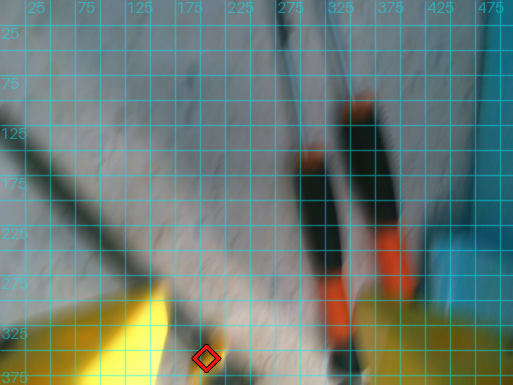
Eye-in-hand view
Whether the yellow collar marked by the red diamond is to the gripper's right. No
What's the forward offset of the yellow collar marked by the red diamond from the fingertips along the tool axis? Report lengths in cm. Only counting the approach direction, the yellow collar marked by the red diamond is forward of the fingertip plane by 0.9 centimeters.
